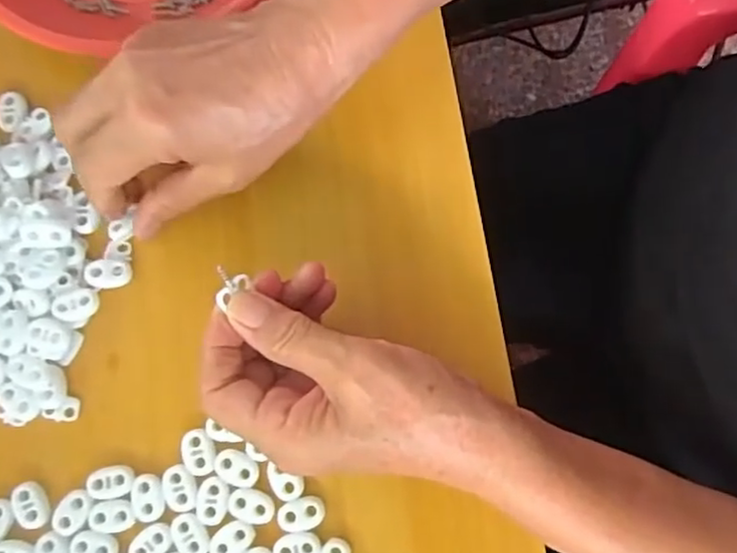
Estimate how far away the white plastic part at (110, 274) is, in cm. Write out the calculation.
Edges: (83, 274), (132, 274)
Real span ≈ 2.5 cm
Span in pixels = 132 - 83 = 49 px
Focal length ≈ 650 px
Depth = focal length · real span / span in pixels = 650 · 2.5 / 49 = 33.2 cm
